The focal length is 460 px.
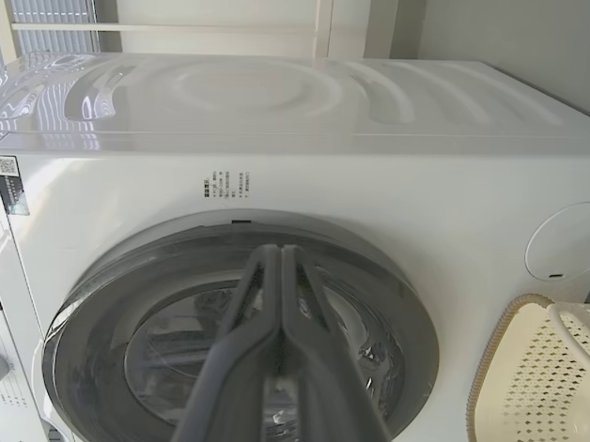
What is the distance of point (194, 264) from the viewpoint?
44.3 cm

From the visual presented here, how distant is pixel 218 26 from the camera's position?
3.770 feet

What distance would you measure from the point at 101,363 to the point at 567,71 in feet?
2.327

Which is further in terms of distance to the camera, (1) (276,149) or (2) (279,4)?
(2) (279,4)

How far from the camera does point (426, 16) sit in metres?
1.116

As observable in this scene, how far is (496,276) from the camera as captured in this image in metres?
0.563

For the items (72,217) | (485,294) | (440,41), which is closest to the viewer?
(72,217)

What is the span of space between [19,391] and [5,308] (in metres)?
0.141

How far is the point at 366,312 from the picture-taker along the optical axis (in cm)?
52.5

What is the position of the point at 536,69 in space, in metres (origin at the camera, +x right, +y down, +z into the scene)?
(0.366, -0.229, 0.707)

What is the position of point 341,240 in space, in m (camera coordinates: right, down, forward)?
(0.044, 0.019, 0.453)

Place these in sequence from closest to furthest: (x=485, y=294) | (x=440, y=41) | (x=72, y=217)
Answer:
(x=72, y=217) < (x=485, y=294) < (x=440, y=41)

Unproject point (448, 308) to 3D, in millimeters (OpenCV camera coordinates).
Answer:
(185, 105, 584)

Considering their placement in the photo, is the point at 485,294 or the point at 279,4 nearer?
the point at 485,294

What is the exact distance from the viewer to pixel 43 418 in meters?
0.595

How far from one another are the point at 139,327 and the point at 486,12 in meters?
0.800

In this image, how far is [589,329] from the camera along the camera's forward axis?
423 millimetres

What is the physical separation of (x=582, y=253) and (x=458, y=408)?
0.285m

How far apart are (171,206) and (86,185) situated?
81 millimetres

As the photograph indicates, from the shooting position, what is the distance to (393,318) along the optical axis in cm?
53.0

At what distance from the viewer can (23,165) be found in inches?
15.50

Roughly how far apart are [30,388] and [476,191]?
567mm
